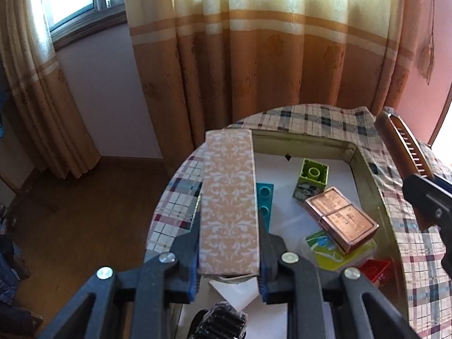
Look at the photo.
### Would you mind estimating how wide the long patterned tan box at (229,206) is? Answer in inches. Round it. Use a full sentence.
The long patterned tan box at (229,206) has a width of 1 inch.

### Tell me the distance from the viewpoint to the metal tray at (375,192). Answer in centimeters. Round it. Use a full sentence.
Along the camera's viewing axis, the metal tray at (375,192) is 19 centimeters out.

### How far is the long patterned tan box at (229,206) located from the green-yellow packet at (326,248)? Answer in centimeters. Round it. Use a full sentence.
The real-world distance between the long patterned tan box at (229,206) and the green-yellow packet at (326,248) is approximately 13 centimeters.

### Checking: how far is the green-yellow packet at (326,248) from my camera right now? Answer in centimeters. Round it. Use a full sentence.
The green-yellow packet at (326,248) appears at a camera distance of 16 centimeters.

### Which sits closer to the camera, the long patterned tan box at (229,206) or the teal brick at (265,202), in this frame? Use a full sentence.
Measured from the camera, the closer of the long patterned tan box at (229,206) and the teal brick at (265,202) is the long patterned tan box.

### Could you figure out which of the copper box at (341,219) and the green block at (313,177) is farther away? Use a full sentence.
Ranking the copper box at (341,219) and the green block at (313,177) by depth, the farther comes out as the green block.

